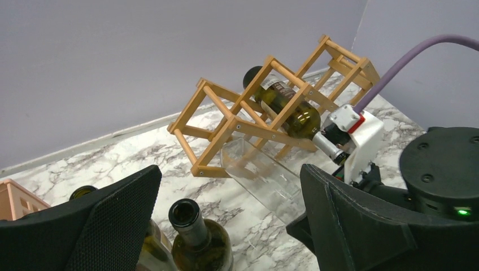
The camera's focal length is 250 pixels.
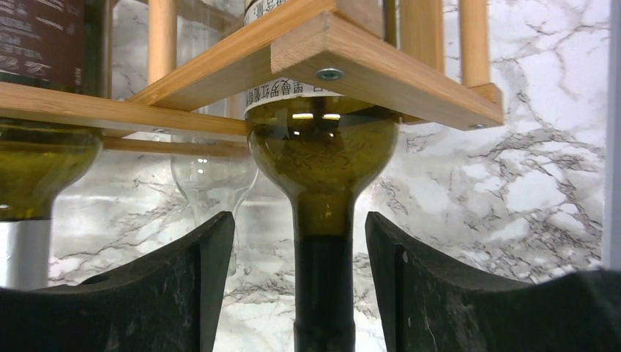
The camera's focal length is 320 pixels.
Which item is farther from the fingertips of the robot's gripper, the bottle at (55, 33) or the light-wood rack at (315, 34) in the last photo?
bottle
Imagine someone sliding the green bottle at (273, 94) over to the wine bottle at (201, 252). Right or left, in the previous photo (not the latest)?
left
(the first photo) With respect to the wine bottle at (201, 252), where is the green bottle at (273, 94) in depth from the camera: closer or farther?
farther
